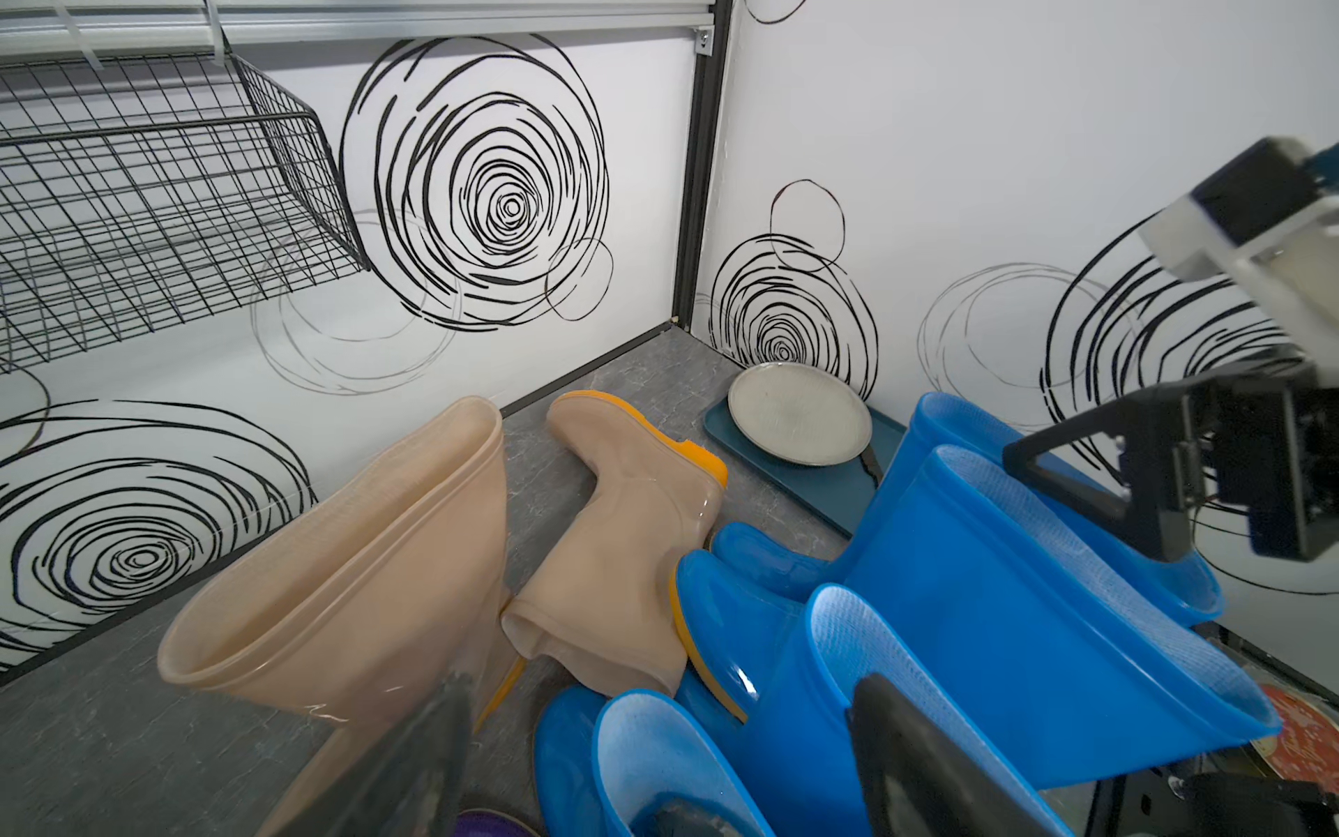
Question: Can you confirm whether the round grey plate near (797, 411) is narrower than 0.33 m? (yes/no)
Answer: yes

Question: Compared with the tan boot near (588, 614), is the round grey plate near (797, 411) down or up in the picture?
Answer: up

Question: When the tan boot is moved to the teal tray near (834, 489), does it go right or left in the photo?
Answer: right

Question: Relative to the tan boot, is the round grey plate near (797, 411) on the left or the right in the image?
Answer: right

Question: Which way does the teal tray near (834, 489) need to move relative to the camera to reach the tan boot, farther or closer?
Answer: closer

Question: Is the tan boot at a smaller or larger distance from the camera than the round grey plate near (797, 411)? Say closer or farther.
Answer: closer

